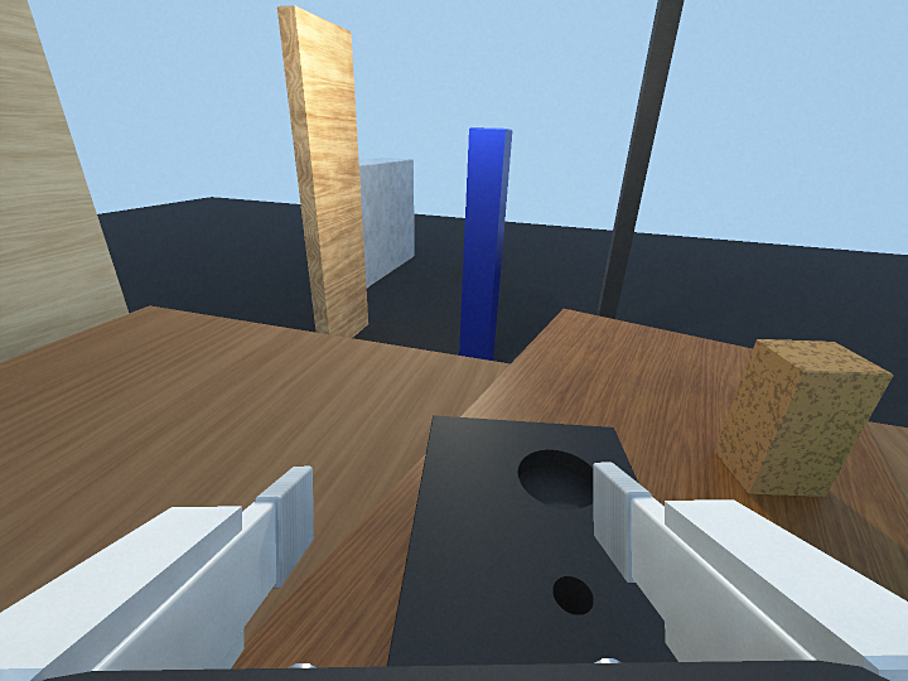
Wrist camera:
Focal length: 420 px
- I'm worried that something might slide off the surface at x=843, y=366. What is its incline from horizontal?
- 2°
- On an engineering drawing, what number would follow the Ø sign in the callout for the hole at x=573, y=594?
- 0.014m
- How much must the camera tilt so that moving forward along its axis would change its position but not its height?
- 26°
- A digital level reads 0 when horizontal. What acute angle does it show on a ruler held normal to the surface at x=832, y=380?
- 1°
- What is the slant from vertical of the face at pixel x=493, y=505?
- 90°
